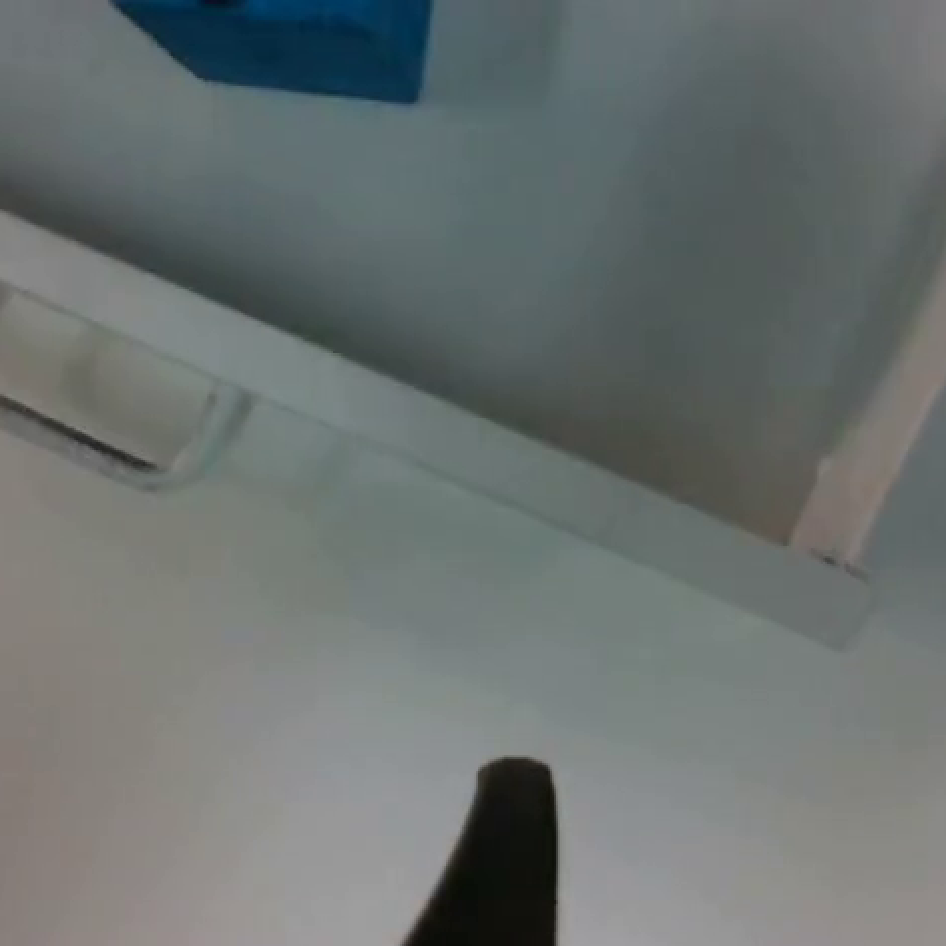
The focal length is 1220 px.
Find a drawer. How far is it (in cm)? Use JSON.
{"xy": [649, 286], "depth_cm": 26.8}
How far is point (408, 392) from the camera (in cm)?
21.6
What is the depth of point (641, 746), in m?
0.264
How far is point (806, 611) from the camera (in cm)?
20.5
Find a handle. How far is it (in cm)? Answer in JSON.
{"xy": [225, 410], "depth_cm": 27.3}
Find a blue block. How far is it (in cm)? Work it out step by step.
Location: (346, 49)
Edge pixels: (167, 51), (424, 51)
Size in pixels = 424 - 167 = 257 px
True size ≈ 5.3 cm
Depth = focal length * true size / size in pixels = 1220 * 5.3 / 257 = 25.2 cm
